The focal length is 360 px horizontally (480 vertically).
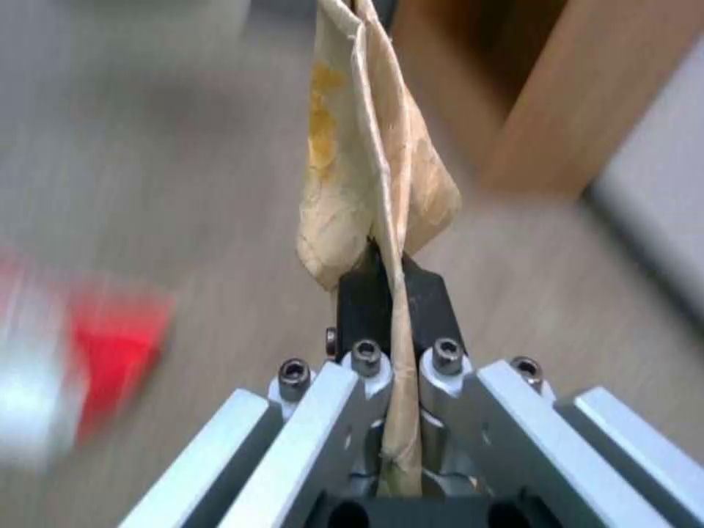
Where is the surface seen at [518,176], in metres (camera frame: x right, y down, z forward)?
(0.304, -0.124, 0.651)

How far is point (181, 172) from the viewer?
1.323 feet

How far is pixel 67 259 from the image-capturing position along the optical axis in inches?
12.13

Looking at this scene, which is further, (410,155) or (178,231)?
(178,231)

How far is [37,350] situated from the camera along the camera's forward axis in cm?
24.9

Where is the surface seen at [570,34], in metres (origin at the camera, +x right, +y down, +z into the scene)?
(0.310, -0.249, 0.504)

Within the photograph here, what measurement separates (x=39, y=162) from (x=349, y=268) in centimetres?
38.0

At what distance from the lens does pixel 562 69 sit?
540 millimetres

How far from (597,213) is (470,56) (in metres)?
0.348

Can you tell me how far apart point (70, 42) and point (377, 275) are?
1.783 feet

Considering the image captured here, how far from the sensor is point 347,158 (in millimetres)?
134

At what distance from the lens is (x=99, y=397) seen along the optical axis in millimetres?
257

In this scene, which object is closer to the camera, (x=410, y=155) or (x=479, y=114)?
(x=410, y=155)

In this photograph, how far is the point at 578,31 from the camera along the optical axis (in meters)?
0.507

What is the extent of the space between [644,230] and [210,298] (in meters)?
0.763

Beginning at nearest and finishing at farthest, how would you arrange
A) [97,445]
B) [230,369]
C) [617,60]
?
[97,445] < [230,369] < [617,60]

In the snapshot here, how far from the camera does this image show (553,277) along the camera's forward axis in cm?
53.9

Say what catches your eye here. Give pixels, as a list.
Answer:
- paper (374,177)
